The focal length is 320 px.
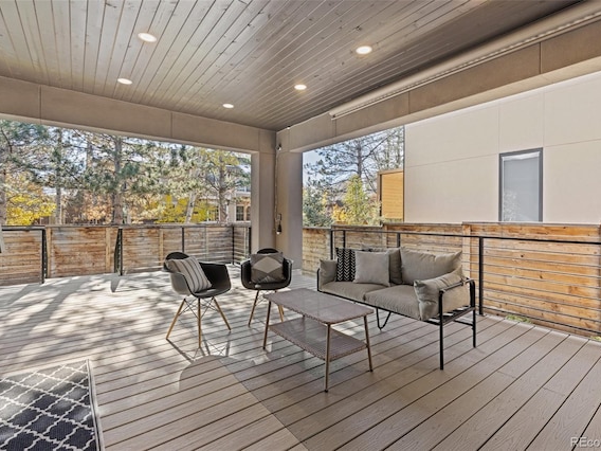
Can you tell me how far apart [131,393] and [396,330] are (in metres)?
2.48

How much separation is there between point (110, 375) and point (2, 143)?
22.3 feet

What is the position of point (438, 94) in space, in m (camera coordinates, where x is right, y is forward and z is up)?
(1.61, 3.74, 1.52)

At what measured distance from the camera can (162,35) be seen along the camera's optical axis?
3.10m

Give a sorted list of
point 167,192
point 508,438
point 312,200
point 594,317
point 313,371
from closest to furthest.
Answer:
point 508,438
point 313,371
point 594,317
point 167,192
point 312,200

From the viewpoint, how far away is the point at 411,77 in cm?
376

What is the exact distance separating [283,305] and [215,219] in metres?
6.81

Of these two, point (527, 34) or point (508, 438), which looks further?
point (527, 34)

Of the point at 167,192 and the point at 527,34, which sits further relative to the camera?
the point at 167,192

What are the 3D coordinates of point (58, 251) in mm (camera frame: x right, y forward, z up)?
(-4710, 6255, -504)

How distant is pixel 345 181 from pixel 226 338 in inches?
277

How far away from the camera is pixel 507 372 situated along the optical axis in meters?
2.49

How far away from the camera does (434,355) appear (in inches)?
110

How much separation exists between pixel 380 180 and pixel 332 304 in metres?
5.70

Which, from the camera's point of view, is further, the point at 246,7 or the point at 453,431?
the point at 246,7

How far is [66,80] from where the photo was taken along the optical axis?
4.24m

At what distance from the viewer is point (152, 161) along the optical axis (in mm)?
7977

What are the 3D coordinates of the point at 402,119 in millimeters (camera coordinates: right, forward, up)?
(1357, 4261, 1413)

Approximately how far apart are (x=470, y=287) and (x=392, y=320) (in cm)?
101

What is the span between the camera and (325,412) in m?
2.00

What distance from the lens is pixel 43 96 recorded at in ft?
14.5

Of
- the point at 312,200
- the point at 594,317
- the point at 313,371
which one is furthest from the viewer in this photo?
the point at 312,200

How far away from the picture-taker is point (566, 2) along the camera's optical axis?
254 cm
